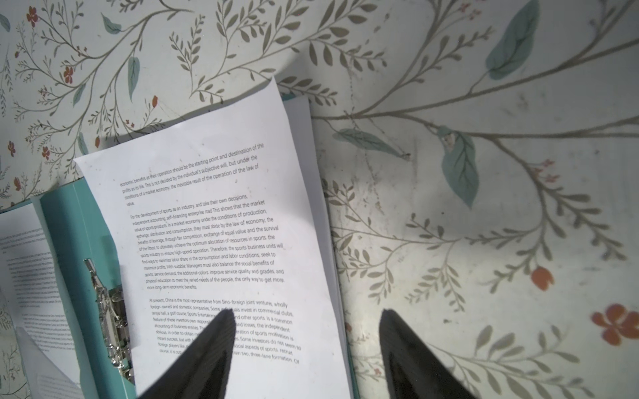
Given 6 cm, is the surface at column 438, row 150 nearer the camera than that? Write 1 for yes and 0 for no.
0
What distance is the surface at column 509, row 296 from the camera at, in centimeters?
About 11.1 cm.
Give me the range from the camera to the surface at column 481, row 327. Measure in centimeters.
About 11.7 cm.
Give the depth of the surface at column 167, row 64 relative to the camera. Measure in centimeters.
About 17.1 cm.
